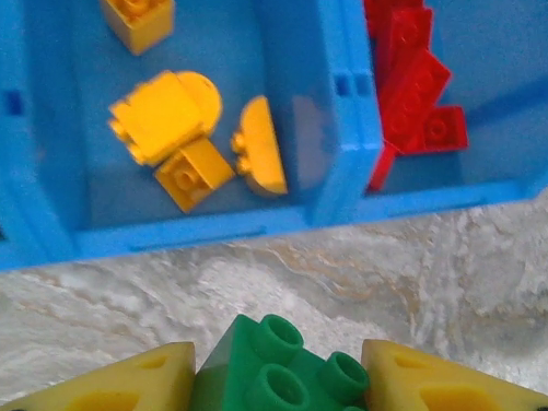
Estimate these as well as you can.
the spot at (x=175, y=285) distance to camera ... 286 millimetres.
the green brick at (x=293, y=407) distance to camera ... 66 millimetres.
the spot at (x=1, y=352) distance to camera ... 258 millimetres.
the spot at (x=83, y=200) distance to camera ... 253 millimetres.
